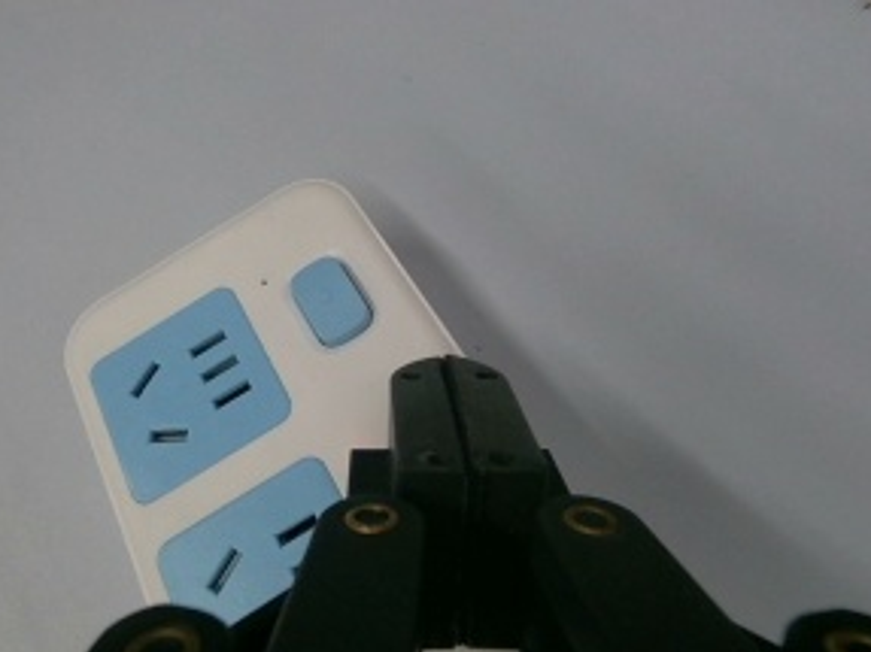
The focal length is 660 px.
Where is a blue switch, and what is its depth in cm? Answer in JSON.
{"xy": [332, 301], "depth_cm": 12.6}
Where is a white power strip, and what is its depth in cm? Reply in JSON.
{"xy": [189, 395], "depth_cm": 12.6}
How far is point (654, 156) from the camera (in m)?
0.155
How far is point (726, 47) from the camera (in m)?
0.160
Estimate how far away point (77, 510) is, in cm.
15.6
